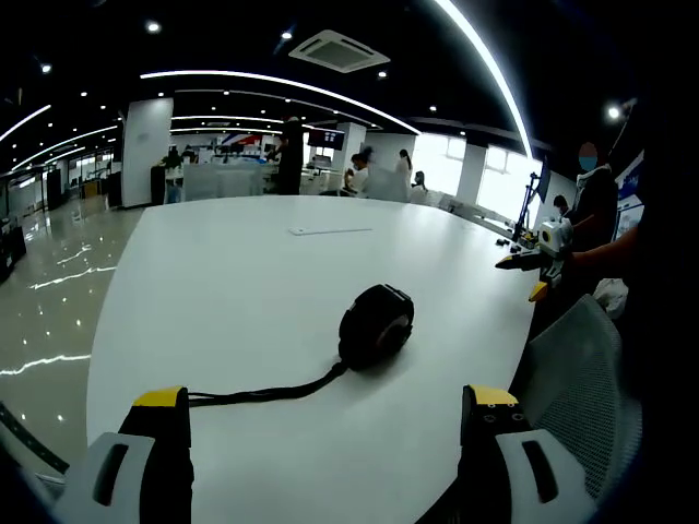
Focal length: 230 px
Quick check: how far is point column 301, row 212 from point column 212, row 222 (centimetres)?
My estimate is 33.8 cm.
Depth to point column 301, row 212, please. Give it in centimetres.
Approximately 83.4 cm.
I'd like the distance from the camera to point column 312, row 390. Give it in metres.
0.210 m from the camera.
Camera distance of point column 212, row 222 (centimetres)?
Roughly 61.7 cm from the viewpoint.
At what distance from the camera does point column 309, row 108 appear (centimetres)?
564.5 cm.
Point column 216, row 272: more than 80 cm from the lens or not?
No
